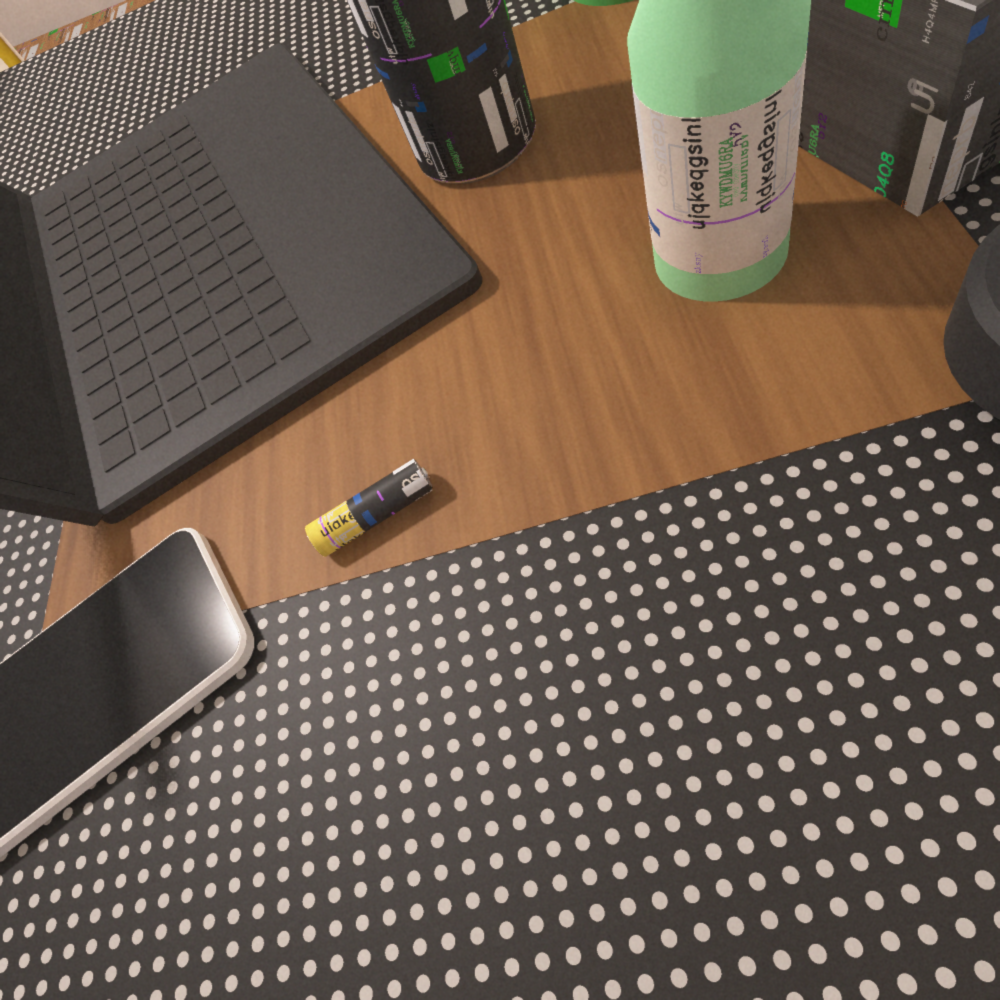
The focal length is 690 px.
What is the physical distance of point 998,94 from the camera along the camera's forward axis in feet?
0.780

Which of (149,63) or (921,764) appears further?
(149,63)

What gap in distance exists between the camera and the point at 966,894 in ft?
0.559

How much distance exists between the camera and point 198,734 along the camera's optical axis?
9.95 inches

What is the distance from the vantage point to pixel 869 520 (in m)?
0.220

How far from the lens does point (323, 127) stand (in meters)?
0.403

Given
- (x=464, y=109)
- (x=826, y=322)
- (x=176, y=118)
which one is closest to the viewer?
(x=826, y=322)

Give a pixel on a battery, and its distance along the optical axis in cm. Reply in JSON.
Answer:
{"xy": [369, 508], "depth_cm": 26.2}

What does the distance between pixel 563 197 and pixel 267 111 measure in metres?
0.223

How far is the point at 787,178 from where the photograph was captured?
239 millimetres

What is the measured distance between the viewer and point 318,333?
1.045 ft

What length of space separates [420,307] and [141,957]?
26.1cm

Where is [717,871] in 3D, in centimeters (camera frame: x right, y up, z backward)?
(5.9, -10.1, -18.7)

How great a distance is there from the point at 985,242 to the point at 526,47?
0.295 m

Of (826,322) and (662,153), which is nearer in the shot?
(662,153)

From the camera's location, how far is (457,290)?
0.311m

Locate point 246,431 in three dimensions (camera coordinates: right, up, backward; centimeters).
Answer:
(-11.4, 3.1, -31.0)

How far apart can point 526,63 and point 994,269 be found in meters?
0.292
